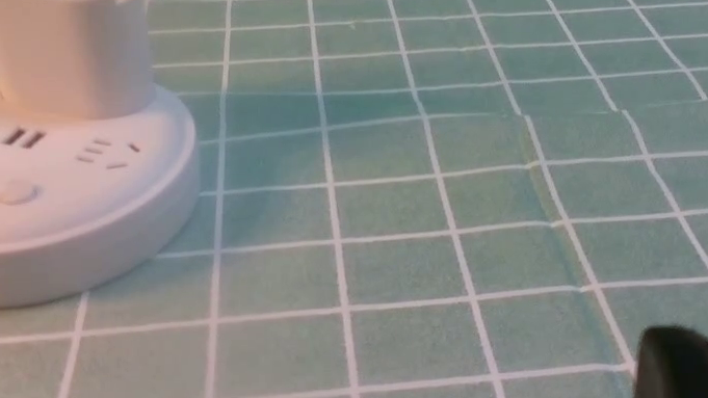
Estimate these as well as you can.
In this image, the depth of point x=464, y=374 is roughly 32.7 cm.
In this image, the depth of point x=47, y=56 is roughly 38.0 cm.
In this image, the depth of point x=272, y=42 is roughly 51.7 cm.
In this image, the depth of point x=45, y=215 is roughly 35.0 cm.
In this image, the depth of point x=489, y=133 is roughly 44.3 cm.
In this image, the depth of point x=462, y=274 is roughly 36.6 cm.
